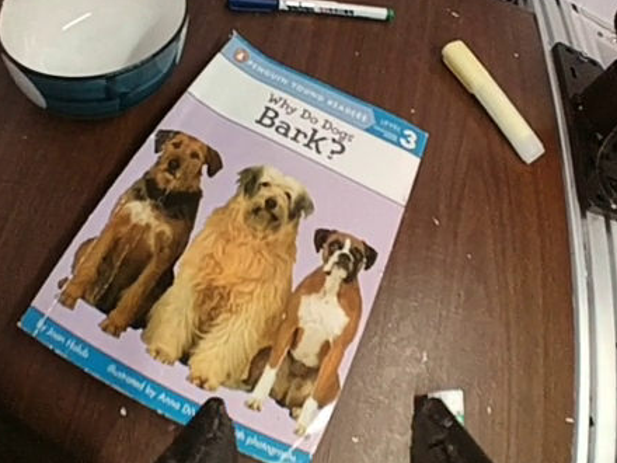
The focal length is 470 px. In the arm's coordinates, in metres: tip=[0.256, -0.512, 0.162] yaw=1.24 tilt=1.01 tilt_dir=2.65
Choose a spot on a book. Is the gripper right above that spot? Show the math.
Book: at (220, 275)
Where the gripper would land: (258, 431)
Error right in the image ≈ -0.023 m
Error up in the image ≈ 0.076 m
Image right, in the arm's axes = (cos(yaw), sin(yaw)) = (cos(1.24), sin(1.24)) = (0.325, 0.946)
Image up, in the arm's axes = (-sin(yaw), cos(yaw)) = (-0.946, 0.325)
Move = error right × image right + error up × image up = -0.023 × (0.325, 0.946) + 0.076 × (-0.946, 0.325) = (-0.079, 0.003) m
Target = tip + move = (0.256, -0.512) + (-0.079, 0.003) = (0.177, -0.509) m
Distance to move = √((-0.079)² + 0.003²) = 0.079 m
Lined up (within 0.02 m)? 0.079 ≥ 0.02, so no
